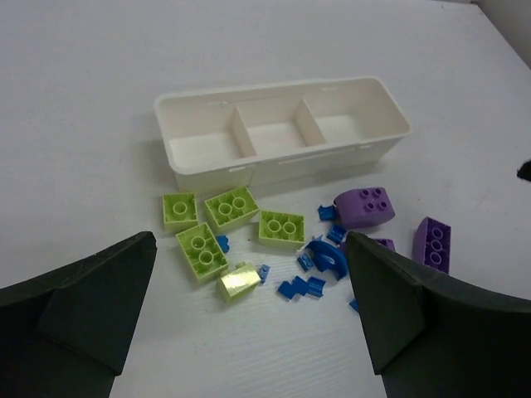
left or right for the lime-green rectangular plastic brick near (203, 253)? Confirmed: left.
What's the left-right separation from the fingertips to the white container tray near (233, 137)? Should be 3.4 centimetres to the left.
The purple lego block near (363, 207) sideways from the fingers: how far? From here, 10.6 centimetres to the right.
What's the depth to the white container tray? Around 38.8 centimetres.
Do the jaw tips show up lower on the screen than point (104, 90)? Yes.
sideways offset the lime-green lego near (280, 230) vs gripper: It comes to 2.0 centimetres to the right.
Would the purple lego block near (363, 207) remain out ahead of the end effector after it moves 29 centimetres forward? No.
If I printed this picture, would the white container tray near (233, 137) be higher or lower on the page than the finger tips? The white container tray near (233, 137) is higher in the picture.
